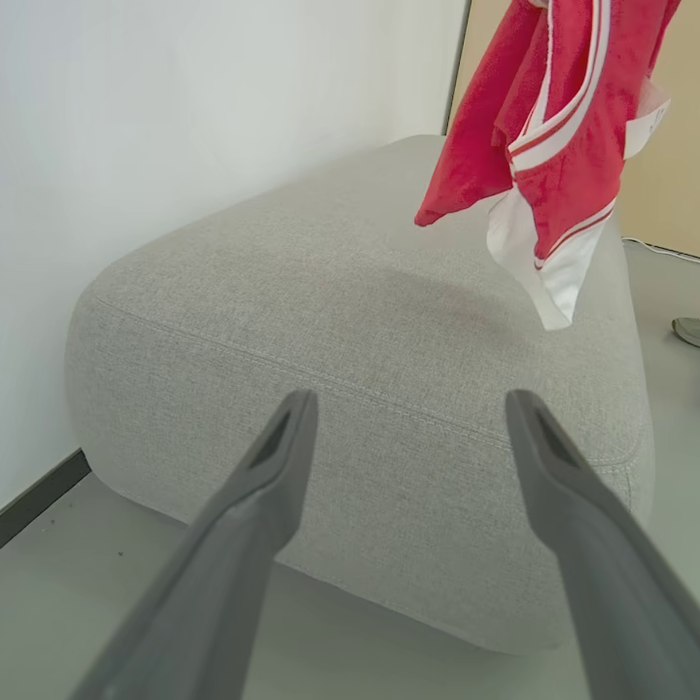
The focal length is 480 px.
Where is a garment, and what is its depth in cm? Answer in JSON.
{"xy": [562, 108], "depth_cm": 26.2}
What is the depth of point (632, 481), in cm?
34.6
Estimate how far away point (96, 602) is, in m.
0.47
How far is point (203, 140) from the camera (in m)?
0.60
